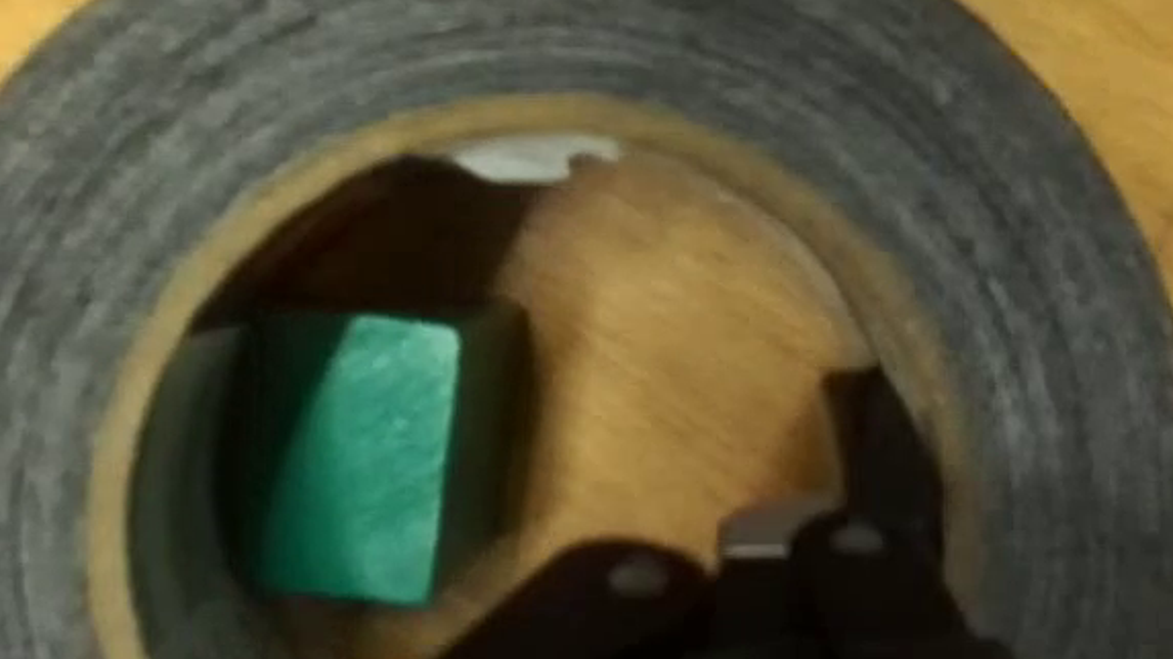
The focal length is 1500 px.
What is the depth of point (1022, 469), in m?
0.15
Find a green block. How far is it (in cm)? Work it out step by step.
Position in the image: (371, 404)
Edge pixels: (356, 598), (380, 315)
Span in the image = √((380 − 356)² + (598 − 315)²) = 284 px
Real span ≈ 3.2 cm
Depth = focal length × real span / span in the image = 1500 × 3.2 / 284 = 16.9 cm
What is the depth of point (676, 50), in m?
0.15
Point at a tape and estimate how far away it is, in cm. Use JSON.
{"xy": [463, 5], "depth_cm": 14.4}
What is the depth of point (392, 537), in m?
0.17
